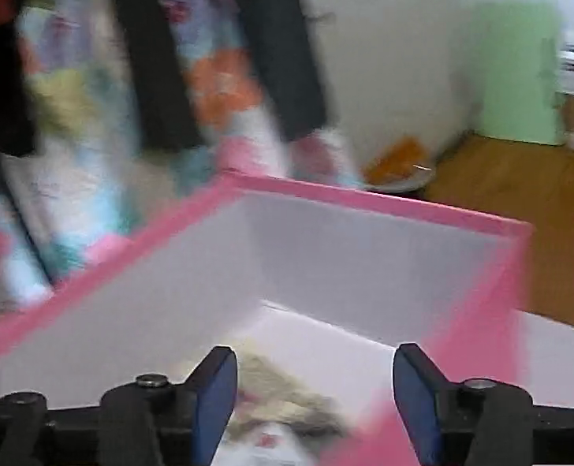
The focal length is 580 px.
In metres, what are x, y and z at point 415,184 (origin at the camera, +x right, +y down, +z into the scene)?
(0.370, -0.139, 1.676)

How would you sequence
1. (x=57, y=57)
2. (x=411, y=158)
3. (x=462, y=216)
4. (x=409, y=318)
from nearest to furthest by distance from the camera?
(x=462, y=216)
(x=409, y=318)
(x=57, y=57)
(x=411, y=158)

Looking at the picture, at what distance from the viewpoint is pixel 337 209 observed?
354 mm

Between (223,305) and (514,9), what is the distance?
7.027ft

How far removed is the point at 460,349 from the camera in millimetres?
235

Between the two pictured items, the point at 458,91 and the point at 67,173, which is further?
the point at 458,91

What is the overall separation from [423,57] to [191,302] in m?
2.00

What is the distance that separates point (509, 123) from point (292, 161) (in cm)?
151.2

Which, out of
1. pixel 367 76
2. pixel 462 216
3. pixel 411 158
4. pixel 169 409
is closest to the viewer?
pixel 169 409

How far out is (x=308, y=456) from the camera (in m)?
0.29

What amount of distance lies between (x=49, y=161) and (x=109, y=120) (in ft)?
0.41

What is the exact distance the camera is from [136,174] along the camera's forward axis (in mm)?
965

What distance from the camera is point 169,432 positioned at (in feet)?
0.31

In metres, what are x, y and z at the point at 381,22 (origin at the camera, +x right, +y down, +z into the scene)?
(0.324, -0.734, 1.943)

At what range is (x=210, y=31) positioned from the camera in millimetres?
1071

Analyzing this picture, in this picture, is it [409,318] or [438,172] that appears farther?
[438,172]

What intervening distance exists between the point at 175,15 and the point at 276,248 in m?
0.79

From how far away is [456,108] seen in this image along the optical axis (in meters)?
2.40

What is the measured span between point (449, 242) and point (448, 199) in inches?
72.08

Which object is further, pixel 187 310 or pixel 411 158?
pixel 411 158

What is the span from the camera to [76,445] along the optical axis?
88mm

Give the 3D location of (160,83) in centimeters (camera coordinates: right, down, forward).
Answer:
(-22.2, -26.0, 99.2)

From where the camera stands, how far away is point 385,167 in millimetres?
1665
